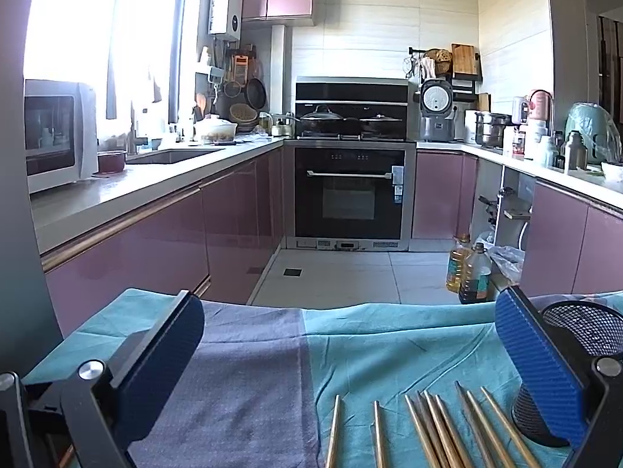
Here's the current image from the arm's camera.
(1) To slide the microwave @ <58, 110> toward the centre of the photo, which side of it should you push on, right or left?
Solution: left
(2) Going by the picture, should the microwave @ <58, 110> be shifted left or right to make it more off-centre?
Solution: left
